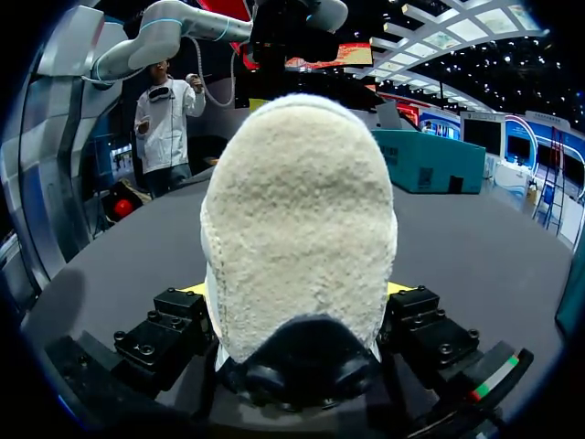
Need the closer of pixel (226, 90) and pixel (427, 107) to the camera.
pixel (226, 90)

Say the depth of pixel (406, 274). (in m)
0.153

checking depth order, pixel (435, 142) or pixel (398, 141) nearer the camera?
pixel (435, 142)

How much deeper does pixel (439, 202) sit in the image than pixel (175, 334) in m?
0.279

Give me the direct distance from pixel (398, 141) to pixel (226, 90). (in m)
2.611

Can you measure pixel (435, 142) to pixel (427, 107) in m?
6.359

